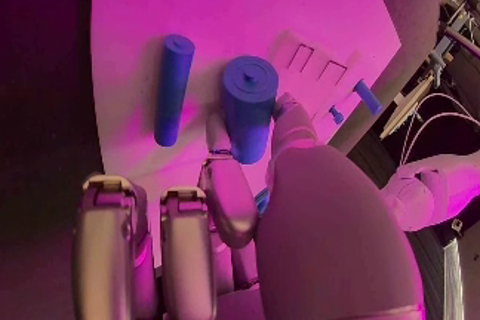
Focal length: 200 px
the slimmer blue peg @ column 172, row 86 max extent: 49 millimetres
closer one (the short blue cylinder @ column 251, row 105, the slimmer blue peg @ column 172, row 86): the slimmer blue peg
